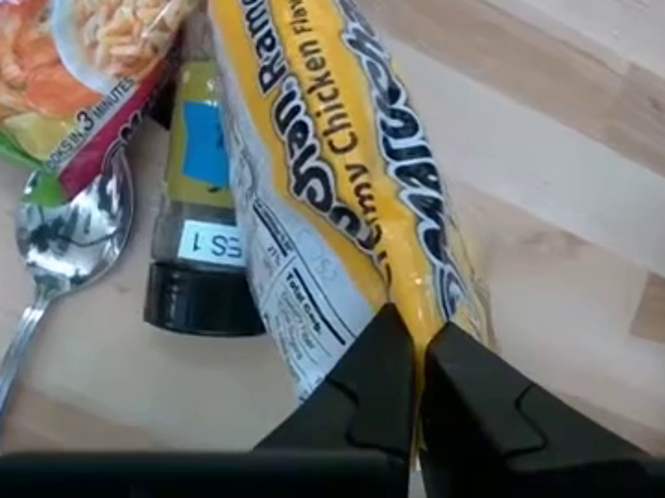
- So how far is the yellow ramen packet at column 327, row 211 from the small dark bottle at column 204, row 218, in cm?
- ~8.1 cm
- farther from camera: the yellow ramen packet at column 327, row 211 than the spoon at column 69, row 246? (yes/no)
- no
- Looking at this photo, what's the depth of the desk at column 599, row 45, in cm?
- ~26.8 cm
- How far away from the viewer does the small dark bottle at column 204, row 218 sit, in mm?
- ~188 mm
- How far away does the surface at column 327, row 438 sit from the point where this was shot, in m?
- ~0.061 m
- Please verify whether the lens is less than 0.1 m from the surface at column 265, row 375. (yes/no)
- no
